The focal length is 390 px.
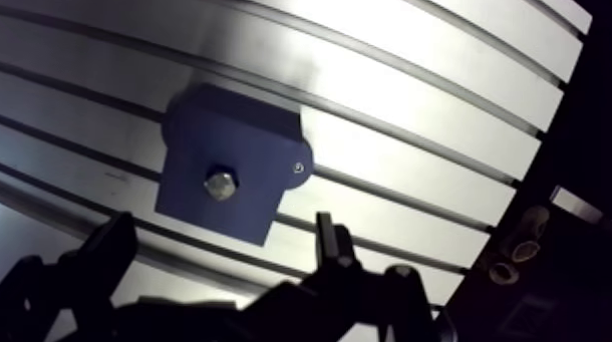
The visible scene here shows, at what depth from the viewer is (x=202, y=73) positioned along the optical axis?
268 mm

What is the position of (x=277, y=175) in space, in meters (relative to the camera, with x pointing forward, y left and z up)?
(0.224, 0.017, -0.002)

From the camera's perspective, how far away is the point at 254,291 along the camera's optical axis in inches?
13.39

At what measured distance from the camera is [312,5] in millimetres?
251

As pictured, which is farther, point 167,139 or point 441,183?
point 441,183

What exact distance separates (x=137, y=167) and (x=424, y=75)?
24.3 centimetres

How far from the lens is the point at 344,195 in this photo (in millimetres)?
308

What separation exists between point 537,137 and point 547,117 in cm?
2.3

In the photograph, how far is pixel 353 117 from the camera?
0.291m

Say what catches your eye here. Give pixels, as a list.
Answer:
- rounded lug (300, 166)

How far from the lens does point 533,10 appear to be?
0.822ft

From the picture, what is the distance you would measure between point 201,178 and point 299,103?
9.6 cm

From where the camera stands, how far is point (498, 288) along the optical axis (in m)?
1.573

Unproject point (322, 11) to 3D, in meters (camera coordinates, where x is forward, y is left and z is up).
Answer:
(0.253, -0.012, 0.112)

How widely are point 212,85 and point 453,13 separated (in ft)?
0.615

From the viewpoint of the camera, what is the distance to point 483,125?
11.35 inches

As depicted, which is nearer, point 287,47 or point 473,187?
point 287,47

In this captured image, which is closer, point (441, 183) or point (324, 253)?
point (324, 253)
